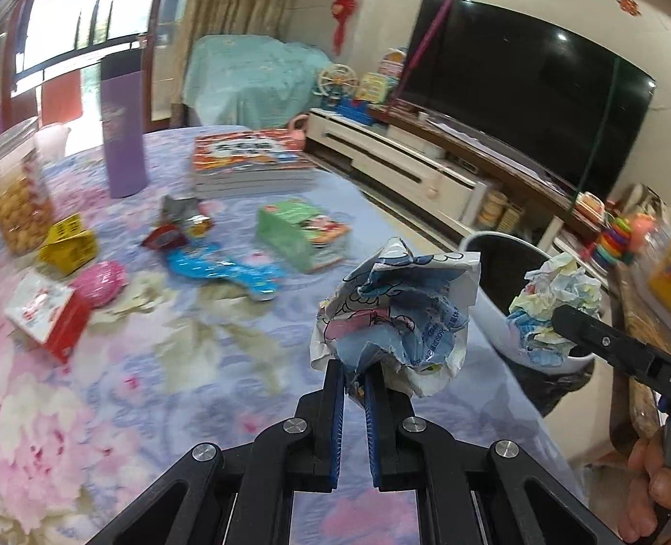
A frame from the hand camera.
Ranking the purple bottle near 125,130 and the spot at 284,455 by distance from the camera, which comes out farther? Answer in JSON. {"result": "purple bottle near 125,130"}
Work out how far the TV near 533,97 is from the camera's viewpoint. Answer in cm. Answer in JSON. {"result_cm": 99}
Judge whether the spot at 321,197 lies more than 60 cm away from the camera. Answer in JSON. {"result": false}
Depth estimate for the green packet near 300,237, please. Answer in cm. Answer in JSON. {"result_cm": 28}
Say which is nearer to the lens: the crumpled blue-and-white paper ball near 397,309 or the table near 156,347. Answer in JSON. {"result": "crumpled blue-and-white paper ball"}
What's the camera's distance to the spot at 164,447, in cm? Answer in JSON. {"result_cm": 15}
